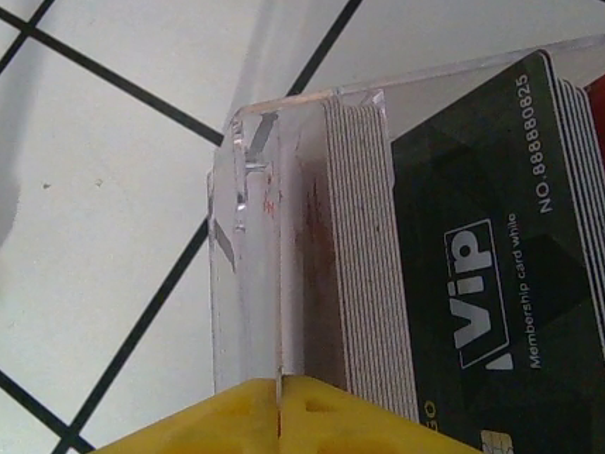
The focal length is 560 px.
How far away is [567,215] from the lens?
10.1cm

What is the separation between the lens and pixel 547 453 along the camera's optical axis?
0.105m

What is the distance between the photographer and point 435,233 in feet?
0.394

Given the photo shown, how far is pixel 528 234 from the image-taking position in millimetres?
108

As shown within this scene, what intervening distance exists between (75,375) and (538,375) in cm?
12.9

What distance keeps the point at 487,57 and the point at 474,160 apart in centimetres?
7.5

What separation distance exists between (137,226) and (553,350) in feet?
0.402

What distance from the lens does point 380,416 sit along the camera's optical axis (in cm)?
7.7

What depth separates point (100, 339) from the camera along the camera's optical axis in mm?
168

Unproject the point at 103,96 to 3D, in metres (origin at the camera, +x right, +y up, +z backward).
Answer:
(-0.068, 0.045, -0.185)

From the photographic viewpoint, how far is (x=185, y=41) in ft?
0.611

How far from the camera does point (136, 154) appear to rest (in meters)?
0.180

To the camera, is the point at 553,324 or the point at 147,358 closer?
the point at 553,324

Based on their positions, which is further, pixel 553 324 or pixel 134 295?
pixel 134 295

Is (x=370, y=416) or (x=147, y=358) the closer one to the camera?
(x=370, y=416)

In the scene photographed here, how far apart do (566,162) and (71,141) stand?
15.0 cm

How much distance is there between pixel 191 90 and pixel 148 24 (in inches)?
1.23

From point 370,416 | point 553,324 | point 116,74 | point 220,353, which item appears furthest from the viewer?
point 116,74

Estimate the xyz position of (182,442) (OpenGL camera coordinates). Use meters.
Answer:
(-0.015, -0.027, -0.071)

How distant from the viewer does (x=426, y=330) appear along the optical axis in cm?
11.8

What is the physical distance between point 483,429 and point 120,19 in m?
0.170

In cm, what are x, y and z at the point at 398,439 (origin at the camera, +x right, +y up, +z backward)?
(1.2, -2.6, -7.2)

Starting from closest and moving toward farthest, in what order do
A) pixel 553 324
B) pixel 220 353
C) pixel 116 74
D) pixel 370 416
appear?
pixel 370 416 → pixel 553 324 → pixel 220 353 → pixel 116 74
